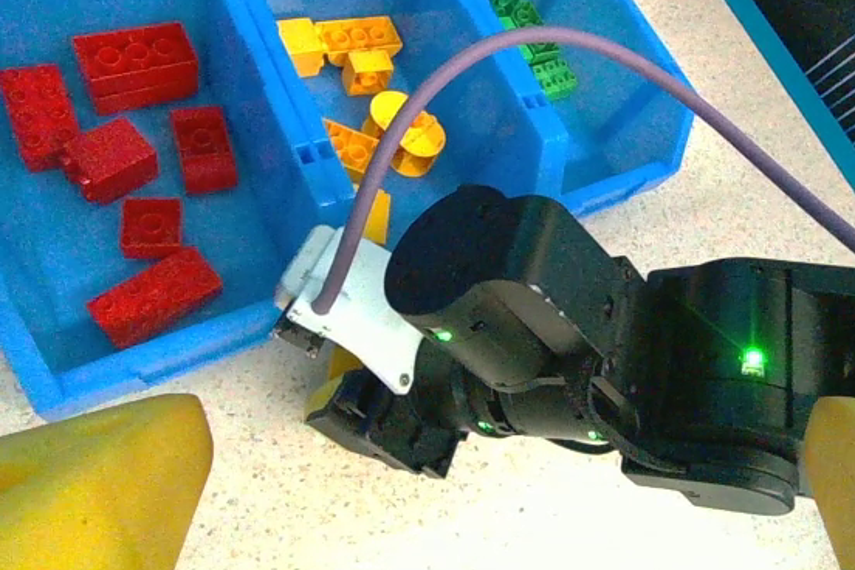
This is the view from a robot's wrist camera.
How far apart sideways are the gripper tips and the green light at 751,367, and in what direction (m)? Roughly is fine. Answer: right by 0.08 meters
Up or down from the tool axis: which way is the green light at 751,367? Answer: down
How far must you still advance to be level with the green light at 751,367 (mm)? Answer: 85 millimeters
